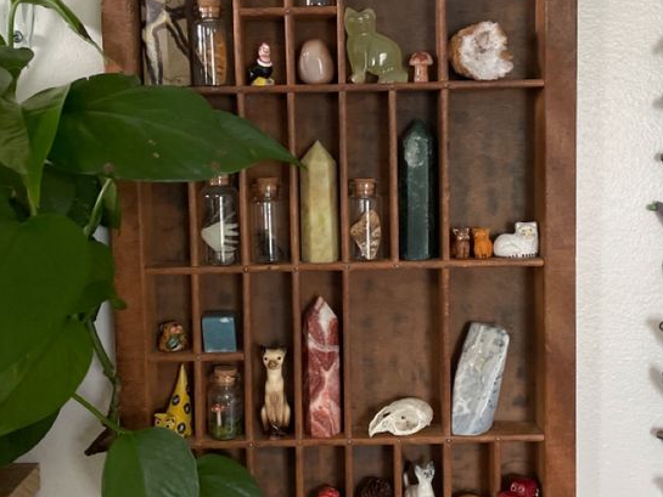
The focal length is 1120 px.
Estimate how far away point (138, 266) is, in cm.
67.8
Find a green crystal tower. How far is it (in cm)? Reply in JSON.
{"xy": [417, 192], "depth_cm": 68.7}
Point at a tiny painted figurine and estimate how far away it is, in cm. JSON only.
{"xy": [275, 394], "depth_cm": 69.6}
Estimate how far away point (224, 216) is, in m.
0.689
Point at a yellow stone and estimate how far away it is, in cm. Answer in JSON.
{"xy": [319, 207], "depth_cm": 68.8}
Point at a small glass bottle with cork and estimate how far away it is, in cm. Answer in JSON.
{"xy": [267, 221], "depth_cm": 69.9}
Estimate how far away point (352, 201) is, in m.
0.701
